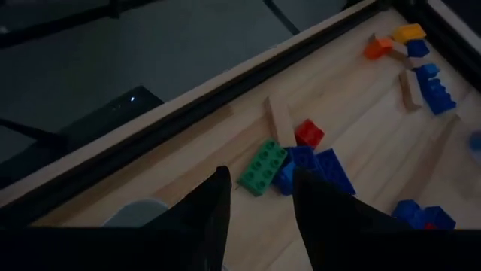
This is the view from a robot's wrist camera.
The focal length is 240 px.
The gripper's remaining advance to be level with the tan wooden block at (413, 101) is 317 mm.
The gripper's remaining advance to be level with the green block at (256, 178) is 146 mm.
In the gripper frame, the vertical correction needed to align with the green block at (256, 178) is 81 mm down.
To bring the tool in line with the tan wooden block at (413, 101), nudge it right.
